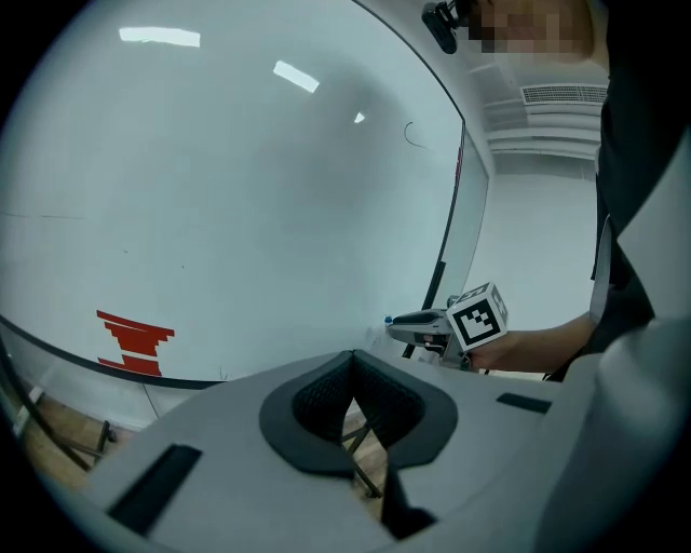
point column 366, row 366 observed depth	87 mm
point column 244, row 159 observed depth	157 mm
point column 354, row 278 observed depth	302 mm
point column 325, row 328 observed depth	295 mm
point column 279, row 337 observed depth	248 mm
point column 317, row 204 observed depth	227 mm
